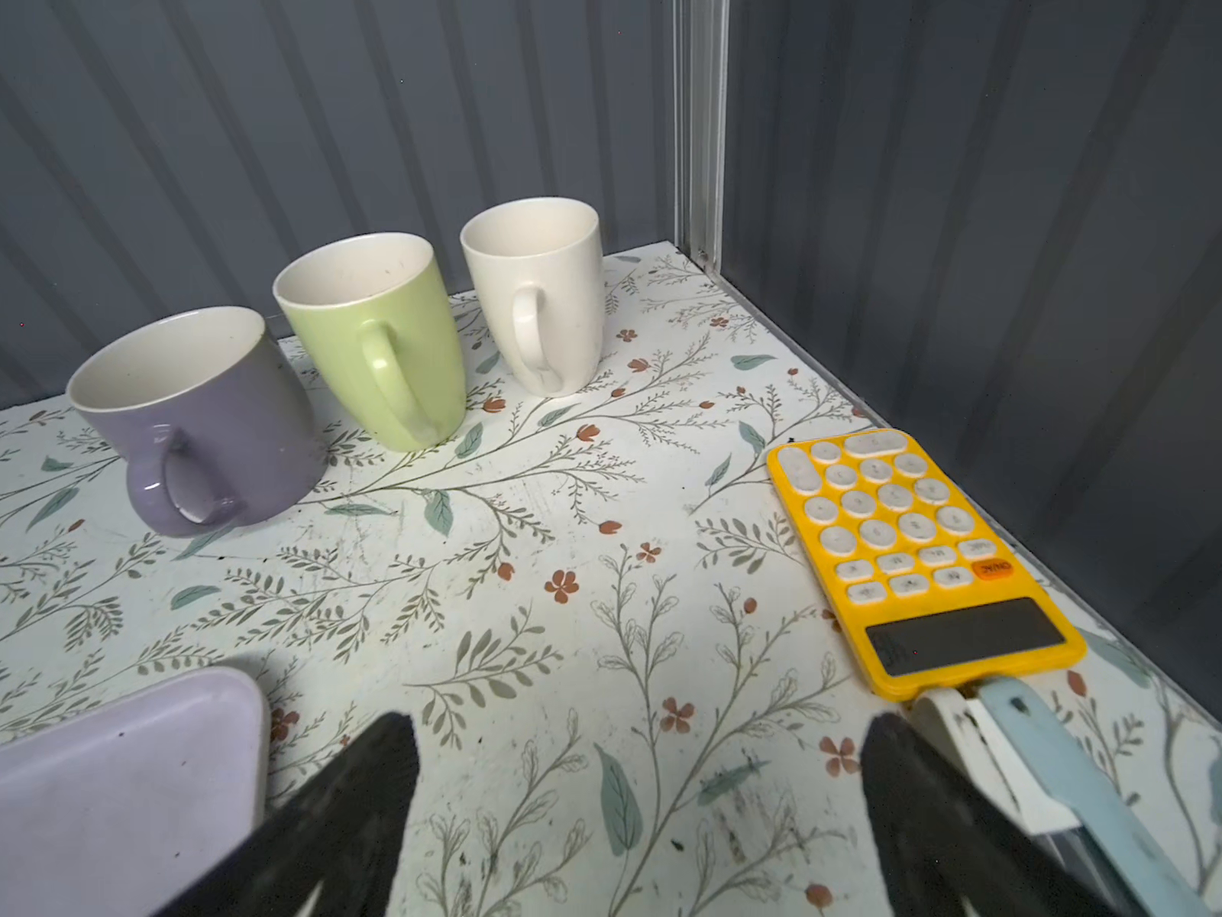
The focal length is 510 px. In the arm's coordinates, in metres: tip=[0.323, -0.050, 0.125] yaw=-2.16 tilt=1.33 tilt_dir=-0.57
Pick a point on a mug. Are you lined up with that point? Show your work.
Mug: at (191, 396)
Where the gripper would land, going straight down: (656, 893)
Offset right in the image ≈ -0.210 m
Offset up in the image ≈ 0.160 m
Image right, in the arm's axes = (cos(yaw), sin(yaw)) = (cos(-2.16), sin(-2.16)) = (-0.556, -0.831)
Image up, in the arm's axes = (-sin(yaw), cos(yaw)) = (0.831, -0.556)
Move = offset right × image right + offset up × image up = -0.210 × (-0.556, -0.831) + 0.160 × (0.831, -0.556) = (0.250, 0.086) m
Target = tip + move = (0.323, -0.050) + (0.250, 0.086) = (0.573, 0.036) m
Distance to move = √(0.250² + 0.086²) = 0.264 m
Lined up (within 0.02 m)? 0.264 ≥ 0.02, so no
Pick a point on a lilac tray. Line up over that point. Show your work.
Lilac tray: at (89, 816)
Where the gripper would land, going straight down: (656, 893)
Offset right in the image ≈ -0.212 m
Offset up in the image ≈ 0.023 m
Image right, in the arm's axes = (cos(yaw), sin(yaw)) = (cos(-2.16), sin(-2.16)) = (-0.556, -0.831)
Image up, in the arm's axes = (-sin(yaw), cos(yaw)) = (0.831, -0.556)
Move = offset right × image right + offset up × image up = -0.212 × (-0.556, -0.831) + 0.023 × (0.831, -0.556) = (0.137, 0.163) m
Target = tip + move = (0.323, -0.050) + (0.137, 0.163) = (0.460, 0.113) m
Distance to move = √(0.137² + 0.163²) = 0.213 m
Lined up before moving (within 0.02 m)? 0.213 ≥ 0.02, so no
